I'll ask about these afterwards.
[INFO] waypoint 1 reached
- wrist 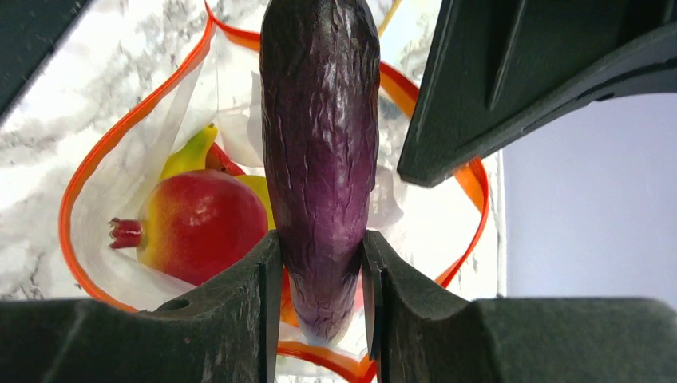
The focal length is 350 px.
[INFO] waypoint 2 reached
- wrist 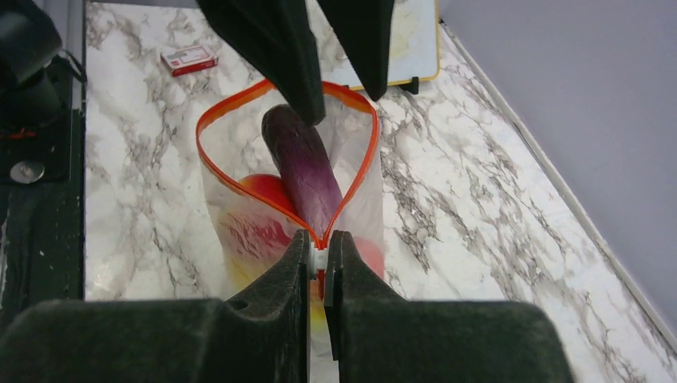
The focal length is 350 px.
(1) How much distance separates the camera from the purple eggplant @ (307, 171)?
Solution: 8.1 inches
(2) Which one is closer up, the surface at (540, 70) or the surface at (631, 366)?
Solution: the surface at (631, 366)
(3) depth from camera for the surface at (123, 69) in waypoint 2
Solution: 19.3 inches
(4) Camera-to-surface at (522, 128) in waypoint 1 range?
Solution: 4.5 inches
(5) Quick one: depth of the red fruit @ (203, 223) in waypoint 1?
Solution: 7.0 inches
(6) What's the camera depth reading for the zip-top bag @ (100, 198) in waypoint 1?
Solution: 10.9 inches
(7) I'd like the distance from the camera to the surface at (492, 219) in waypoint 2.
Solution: 20.9 inches
